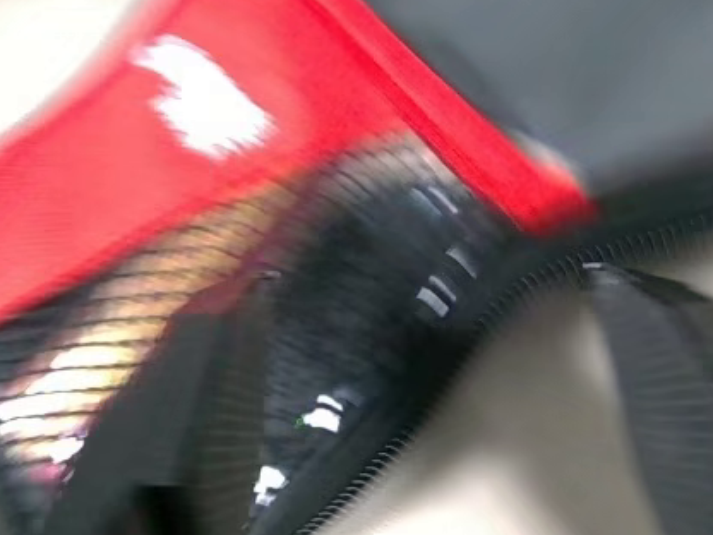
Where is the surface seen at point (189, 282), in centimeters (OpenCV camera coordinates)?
(-3.5, 0.3, 14.1)

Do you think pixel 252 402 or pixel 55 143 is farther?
pixel 55 143

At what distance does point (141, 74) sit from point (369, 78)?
5.8cm

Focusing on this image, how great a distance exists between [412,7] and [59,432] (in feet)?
0.397

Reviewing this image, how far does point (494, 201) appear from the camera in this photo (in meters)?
0.123

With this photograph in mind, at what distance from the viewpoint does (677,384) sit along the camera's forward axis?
0.077m

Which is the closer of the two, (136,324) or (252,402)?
(252,402)

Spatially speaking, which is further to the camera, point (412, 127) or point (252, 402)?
point (412, 127)

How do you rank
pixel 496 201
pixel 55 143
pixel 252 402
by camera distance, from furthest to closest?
pixel 55 143, pixel 496 201, pixel 252 402

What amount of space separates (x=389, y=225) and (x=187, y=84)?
0.062 metres

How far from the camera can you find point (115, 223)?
152mm

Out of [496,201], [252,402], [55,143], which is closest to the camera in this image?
[252,402]

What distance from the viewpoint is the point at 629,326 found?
0.091 m

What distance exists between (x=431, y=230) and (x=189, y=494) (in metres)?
0.074

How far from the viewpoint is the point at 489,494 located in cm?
12.8

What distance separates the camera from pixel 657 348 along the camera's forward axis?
82 mm

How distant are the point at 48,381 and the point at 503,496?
9.6 centimetres

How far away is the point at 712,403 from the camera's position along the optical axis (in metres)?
0.070

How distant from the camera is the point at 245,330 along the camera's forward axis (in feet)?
0.277

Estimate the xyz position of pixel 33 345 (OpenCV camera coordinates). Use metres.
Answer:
(-0.071, 0.017, 0.149)

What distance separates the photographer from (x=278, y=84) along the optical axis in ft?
0.485

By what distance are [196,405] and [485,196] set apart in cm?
7.3

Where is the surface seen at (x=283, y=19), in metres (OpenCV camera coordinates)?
(-0.017, -0.059, 0.157)
